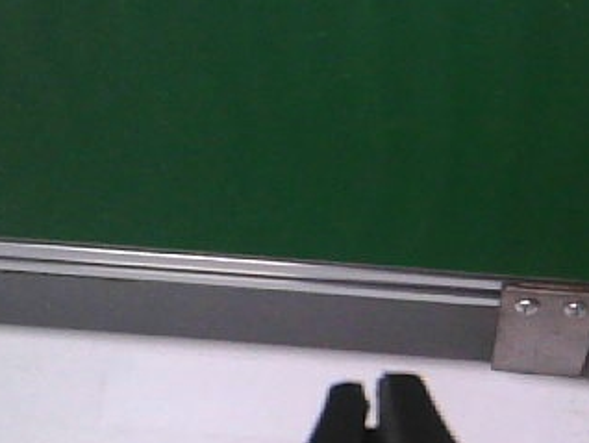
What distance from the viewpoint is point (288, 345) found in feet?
1.188

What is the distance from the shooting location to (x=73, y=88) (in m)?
0.349

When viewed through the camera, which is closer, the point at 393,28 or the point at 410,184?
the point at 410,184

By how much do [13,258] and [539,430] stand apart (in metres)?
0.197

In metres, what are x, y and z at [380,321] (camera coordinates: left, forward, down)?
(-0.031, 0.329, 0.036)

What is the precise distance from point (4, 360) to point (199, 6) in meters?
0.159

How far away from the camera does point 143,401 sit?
1.177 ft

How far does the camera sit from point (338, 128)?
32.6 cm

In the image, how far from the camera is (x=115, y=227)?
12.42 inches

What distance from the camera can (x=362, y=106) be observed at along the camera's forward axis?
1.081ft

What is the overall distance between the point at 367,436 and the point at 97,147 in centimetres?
25.5

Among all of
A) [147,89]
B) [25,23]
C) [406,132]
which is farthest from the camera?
[25,23]

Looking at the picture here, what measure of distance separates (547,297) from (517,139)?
5.9 cm

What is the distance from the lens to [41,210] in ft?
1.058

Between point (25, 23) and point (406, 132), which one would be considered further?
point (25, 23)

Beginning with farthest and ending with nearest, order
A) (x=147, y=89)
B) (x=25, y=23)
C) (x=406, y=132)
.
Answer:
1. (x=25, y=23)
2. (x=147, y=89)
3. (x=406, y=132)

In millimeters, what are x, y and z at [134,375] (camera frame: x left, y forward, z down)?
(62, 365, 60)

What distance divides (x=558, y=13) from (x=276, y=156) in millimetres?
122

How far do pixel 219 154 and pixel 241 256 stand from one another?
42 millimetres

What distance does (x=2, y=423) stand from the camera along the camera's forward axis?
36.1cm

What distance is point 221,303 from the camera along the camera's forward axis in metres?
0.334

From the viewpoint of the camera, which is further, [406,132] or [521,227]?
[406,132]

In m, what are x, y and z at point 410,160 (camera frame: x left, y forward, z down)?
(-0.040, 0.316, -0.021)
